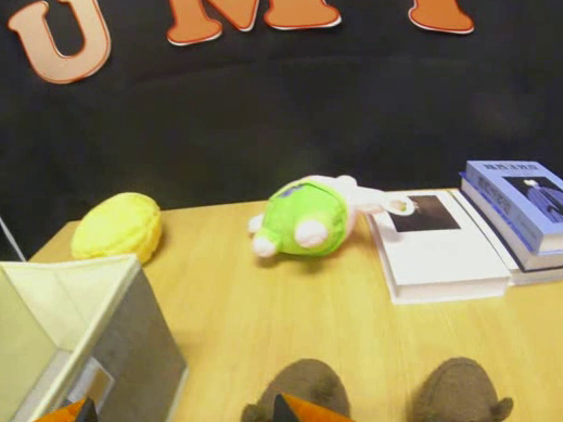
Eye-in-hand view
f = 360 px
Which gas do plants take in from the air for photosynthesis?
Carbon dioxide
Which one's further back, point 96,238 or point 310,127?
point 310,127
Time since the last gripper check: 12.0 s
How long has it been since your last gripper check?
12.0 s
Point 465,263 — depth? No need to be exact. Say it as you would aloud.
four hundred twenty-two millimetres
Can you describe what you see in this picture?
A wooden table holds a green and pale pink plush, a yellow lumpy soft item, some books, a grey box and two fuzzy brown items, with a dark backdrop bearing orange letters behind it.
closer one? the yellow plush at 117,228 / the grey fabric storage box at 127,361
the grey fabric storage box
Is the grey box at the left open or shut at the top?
Open at the top
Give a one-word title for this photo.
Tabletop
